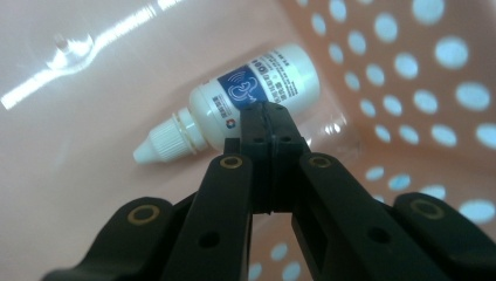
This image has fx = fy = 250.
Does the width of the white cap at pixel x=174, y=141 exceed 4 cm? (yes/no) no
The white cap at pixel x=174, y=141 — how long is it, in centimetres? No need to be exact. ~3 cm
How far away from the viewer does the white cap at pixel x=174, y=141 sit, in centimetres? No need to be exact. ~11 cm
